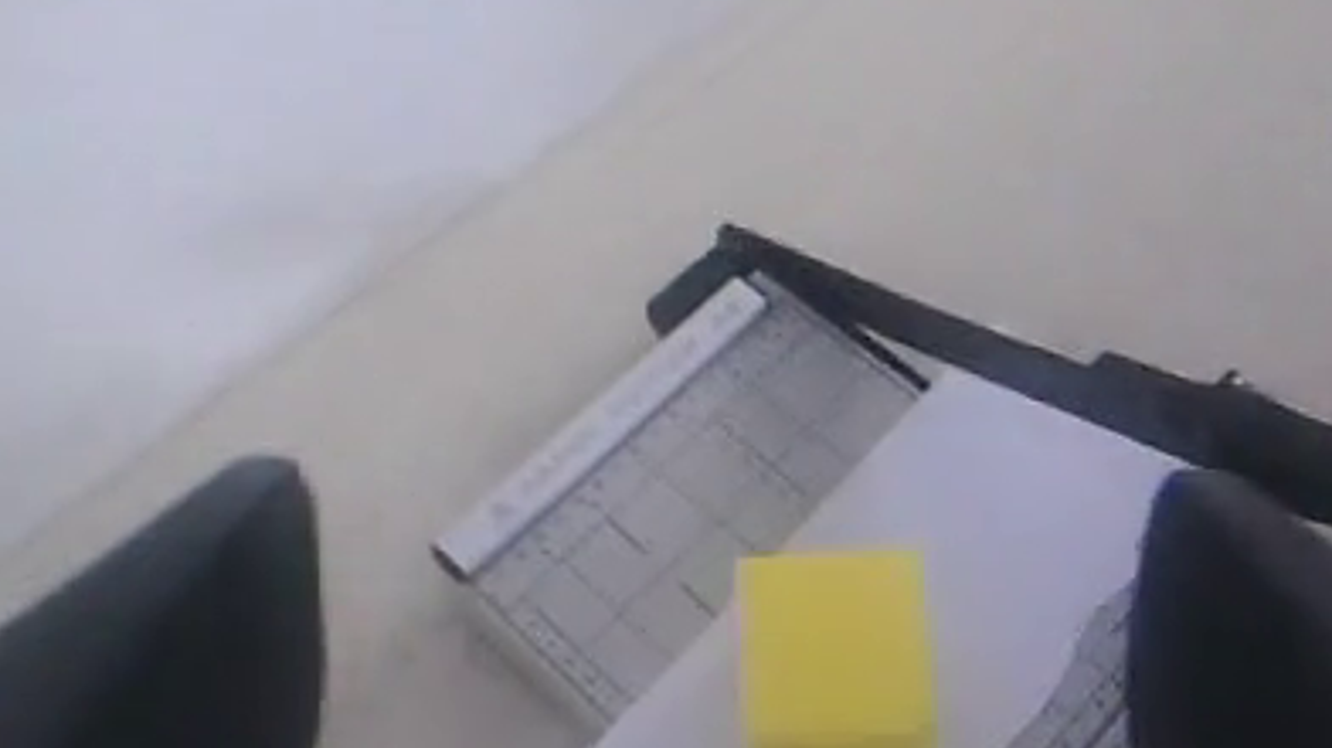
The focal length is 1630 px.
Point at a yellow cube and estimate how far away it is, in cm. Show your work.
Position in the image: (834, 620)
Opposite edges: (741, 681), (931, 675)
Apparent size = sqrt((931 - 741)^2 + (681 - 675)^2) = 190 px
Real size: about 5.9 cm
Distance = focal length * real size / apparent size = 1630 * 5.9 / 190 = 50.6 cm
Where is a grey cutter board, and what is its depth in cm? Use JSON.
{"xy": [599, 552], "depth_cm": 60.9}
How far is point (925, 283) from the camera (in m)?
0.711
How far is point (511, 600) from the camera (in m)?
0.601
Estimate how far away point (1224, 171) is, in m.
0.735
